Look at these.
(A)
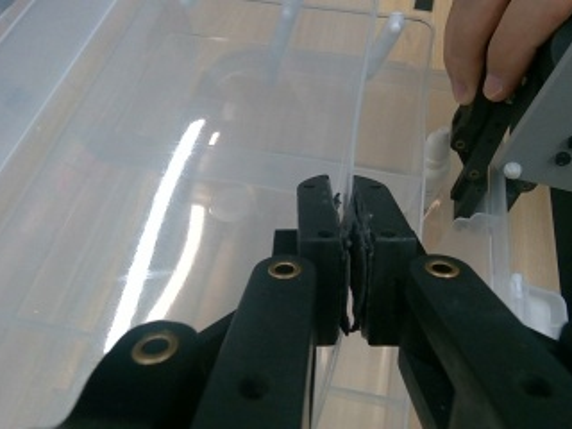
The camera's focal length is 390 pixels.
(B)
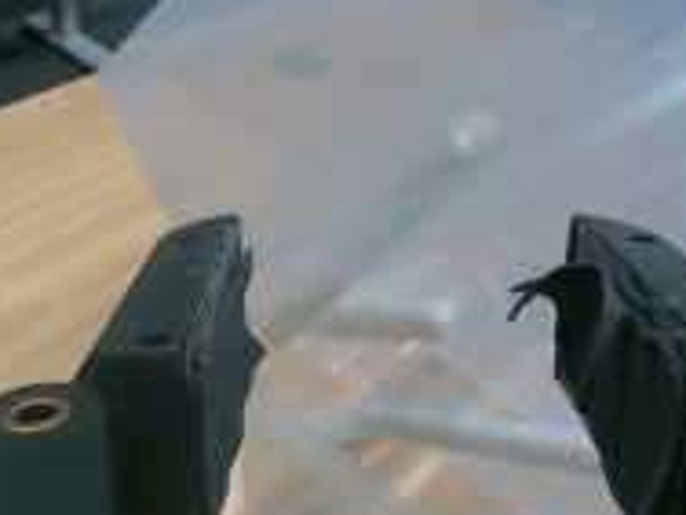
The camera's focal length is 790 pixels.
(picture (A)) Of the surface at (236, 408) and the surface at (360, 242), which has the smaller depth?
The surface at (236, 408), I think.
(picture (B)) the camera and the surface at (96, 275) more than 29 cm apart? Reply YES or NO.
YES
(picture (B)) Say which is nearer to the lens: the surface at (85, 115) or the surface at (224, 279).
The surface at (224, 279) is nearer the lens.
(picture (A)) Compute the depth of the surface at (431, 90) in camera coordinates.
35.8 cm from the camera.
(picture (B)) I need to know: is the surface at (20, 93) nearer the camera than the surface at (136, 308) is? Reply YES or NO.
NO
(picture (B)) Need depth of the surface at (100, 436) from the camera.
About 7.0 cm from the camera.
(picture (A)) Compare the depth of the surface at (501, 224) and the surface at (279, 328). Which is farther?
The surface at (501, 224) sits farther back.
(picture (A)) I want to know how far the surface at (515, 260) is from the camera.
28.3 cm.
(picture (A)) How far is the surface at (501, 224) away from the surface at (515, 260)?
About 11.0 cm, straight-line.
